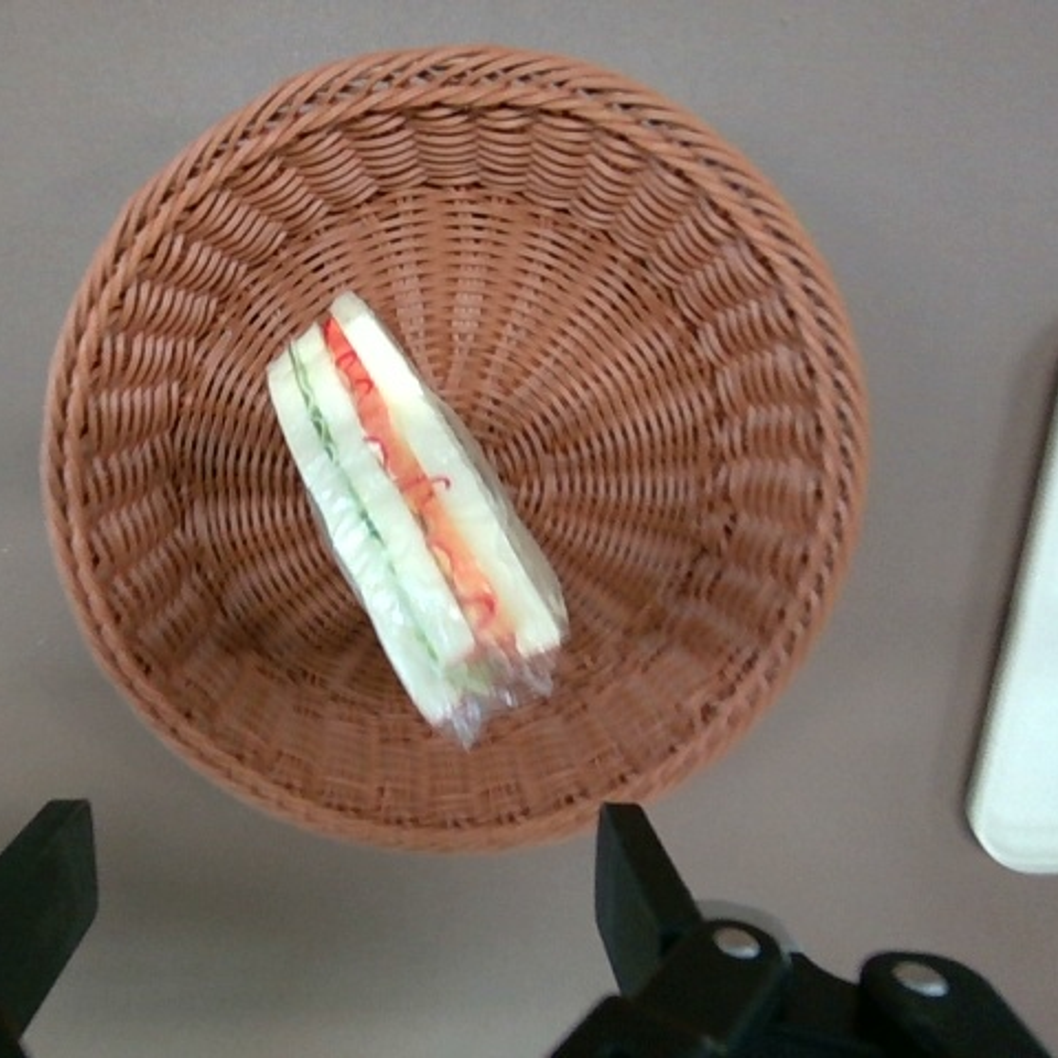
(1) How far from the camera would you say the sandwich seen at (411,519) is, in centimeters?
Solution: about 26.6 centimeters
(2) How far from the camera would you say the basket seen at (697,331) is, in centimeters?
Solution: about 32.7 centimeters
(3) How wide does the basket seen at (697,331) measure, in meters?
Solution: about 0.286 meters
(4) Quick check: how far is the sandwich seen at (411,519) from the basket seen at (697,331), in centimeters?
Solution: about 14.5 centimeters
